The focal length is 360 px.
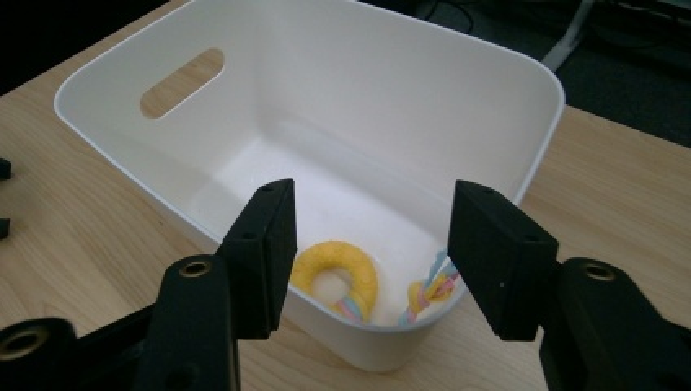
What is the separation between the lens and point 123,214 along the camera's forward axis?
337 millimetres

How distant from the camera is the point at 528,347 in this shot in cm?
24.9

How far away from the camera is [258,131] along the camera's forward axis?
0.367 metres

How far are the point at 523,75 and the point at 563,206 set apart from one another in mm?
158

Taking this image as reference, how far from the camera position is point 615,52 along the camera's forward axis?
1304mm

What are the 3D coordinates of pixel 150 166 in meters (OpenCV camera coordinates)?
(-0.156, -0.023, 0.283)

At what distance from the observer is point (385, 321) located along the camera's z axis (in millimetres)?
265

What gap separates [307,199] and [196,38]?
15.9 cm

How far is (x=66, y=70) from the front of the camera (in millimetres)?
473

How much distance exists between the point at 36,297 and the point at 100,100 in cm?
18.9

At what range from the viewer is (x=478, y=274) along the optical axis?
0.288 feet

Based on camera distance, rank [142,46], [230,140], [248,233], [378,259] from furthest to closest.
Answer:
[230,140]
[378,259]
[142,46]
[248,233]

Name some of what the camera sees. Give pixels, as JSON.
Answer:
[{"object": "yellow ring toy", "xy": [338, 277]}, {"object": "pastel rope knot", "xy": [427, 294]}]

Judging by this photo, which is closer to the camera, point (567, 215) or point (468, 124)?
point (468, 124)

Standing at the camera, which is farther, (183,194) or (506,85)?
(183,194)

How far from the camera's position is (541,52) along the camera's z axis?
135.2 centimetres

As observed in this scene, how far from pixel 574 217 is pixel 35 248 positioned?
0.484 meters

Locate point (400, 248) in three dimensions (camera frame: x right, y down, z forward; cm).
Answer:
(4.6, 4.5, 29.7)
